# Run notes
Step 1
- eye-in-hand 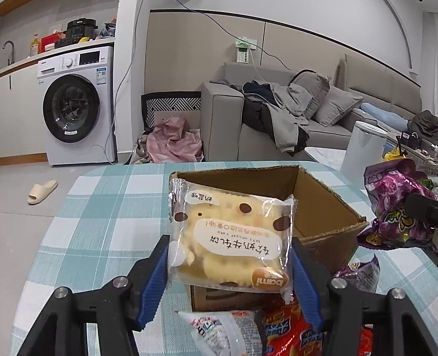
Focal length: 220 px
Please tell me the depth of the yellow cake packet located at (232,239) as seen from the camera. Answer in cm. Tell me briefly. 11.3 cm, roughly.
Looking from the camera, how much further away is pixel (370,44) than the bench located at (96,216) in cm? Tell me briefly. Just about 146.6 cm.
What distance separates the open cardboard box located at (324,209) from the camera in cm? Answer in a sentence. I'd say 26.6 cm.
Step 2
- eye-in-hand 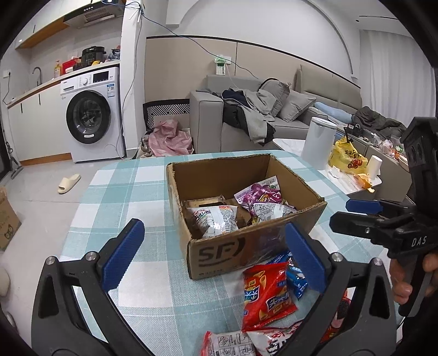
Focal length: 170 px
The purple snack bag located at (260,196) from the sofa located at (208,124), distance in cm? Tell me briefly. approx 104.1 cm
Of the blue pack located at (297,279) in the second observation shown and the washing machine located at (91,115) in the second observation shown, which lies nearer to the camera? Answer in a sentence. The blue pack is closest.
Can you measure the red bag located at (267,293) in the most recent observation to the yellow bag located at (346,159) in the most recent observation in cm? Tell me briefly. Just about 83.8 cm.
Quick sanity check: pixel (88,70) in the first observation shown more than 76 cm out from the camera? Yes
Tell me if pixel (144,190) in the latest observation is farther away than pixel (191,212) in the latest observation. Yes
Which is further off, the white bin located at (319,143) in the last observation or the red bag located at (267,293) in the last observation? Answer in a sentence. The white bin is more distant.
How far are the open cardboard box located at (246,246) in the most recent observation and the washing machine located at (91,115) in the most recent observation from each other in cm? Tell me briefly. Estimated: 168.4 cm.
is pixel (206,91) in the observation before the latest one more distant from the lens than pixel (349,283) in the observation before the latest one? Yes
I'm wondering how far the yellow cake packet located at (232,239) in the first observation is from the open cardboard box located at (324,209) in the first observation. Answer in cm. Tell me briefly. Somewhere around 20.4 cm.
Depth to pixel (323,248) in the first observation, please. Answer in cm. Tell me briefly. 18.5 cm, roughly.
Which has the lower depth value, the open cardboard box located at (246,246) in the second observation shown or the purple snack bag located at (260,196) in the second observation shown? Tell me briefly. Going with the open cardboard box.
